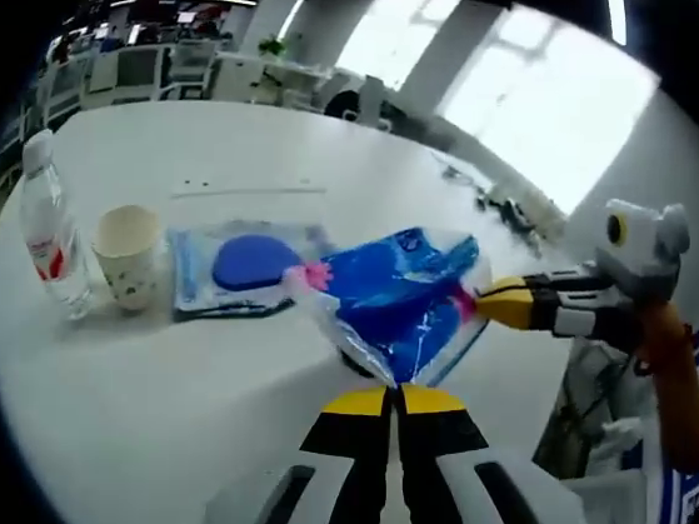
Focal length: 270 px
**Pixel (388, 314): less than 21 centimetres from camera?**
yes

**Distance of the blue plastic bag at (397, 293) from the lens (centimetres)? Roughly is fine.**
15 centimetres

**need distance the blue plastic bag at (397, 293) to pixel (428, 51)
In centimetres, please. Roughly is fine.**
342 centimetres

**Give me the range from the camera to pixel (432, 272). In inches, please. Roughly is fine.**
7 inches

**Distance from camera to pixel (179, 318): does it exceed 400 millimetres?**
no

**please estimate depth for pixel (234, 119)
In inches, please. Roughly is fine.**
25 inches

